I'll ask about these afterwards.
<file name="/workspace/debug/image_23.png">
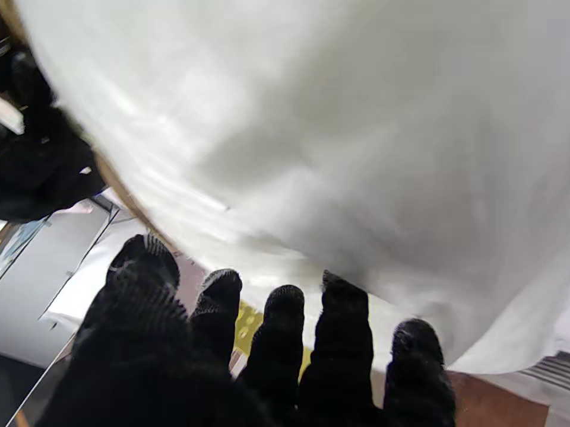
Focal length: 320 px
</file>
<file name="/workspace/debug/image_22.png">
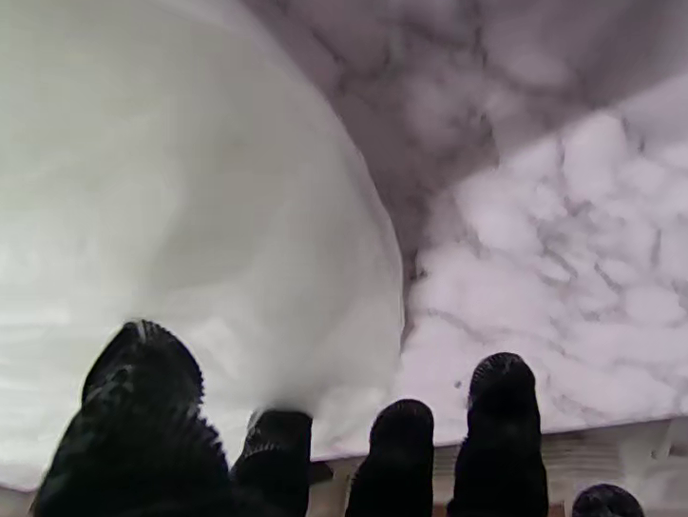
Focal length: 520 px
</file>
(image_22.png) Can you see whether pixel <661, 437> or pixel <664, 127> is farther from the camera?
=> pixel <661, 437>
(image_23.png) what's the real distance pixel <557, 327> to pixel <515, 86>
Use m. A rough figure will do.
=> 0.35 meters
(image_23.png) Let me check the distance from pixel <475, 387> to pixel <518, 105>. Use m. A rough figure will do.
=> 0.46 meters
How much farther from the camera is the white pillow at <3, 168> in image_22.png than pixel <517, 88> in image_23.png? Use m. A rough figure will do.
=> 0.06 meters
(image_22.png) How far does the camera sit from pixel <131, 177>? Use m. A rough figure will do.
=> 0.18 meters
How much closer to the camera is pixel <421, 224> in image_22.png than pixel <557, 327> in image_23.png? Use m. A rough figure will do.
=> 0.09 meters
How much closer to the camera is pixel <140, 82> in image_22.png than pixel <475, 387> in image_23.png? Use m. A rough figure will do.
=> 0.28 meters
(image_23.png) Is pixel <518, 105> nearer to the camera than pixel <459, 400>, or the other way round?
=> pixel <518, 105>
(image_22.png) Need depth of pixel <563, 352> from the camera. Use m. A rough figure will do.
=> 0.35 meters
